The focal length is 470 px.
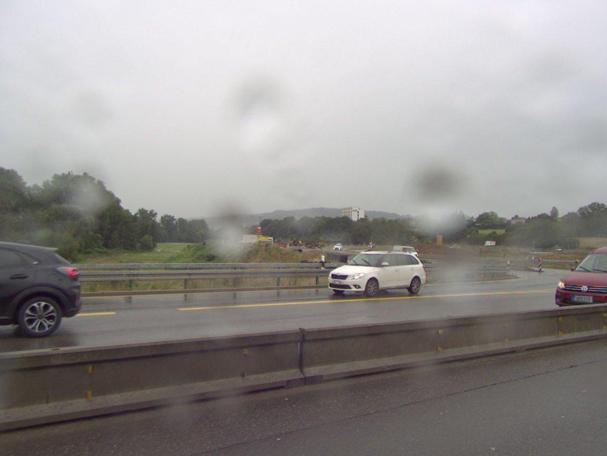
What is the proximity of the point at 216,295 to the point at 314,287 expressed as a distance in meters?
4.63

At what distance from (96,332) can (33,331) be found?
1019 millimetres

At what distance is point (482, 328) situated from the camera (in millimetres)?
6490

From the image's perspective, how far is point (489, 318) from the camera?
7.16 meters

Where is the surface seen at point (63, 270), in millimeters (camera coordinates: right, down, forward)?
(-4046, 683, 7588)

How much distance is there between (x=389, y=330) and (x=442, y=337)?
3.18 feet

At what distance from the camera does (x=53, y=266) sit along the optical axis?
24.3 feet

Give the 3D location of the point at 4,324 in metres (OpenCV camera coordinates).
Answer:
(-5.25, 1.62, 7.76)

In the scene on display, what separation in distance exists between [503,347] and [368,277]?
890 cm

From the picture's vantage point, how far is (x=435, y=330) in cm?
641

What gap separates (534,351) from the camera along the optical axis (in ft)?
23.2

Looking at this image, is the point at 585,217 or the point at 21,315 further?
the point at 585,217

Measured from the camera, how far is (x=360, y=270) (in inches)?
637

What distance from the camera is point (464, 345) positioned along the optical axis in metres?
6.84

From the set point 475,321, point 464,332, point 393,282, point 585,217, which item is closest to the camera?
point 464,332

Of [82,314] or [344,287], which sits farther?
[344,287]

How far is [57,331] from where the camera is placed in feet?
24.2

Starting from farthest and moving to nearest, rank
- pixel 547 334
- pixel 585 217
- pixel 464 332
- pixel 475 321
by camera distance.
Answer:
pixel 585 217 → pixel 547 334 → pixel 475 321 → pixel 464 332

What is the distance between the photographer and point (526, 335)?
7.55m

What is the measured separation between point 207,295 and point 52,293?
31.5ft

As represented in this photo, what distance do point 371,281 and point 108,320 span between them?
375 inches

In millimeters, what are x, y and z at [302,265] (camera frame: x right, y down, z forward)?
(-45, 1499, 19410)

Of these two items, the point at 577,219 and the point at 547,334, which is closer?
the point at 547,334
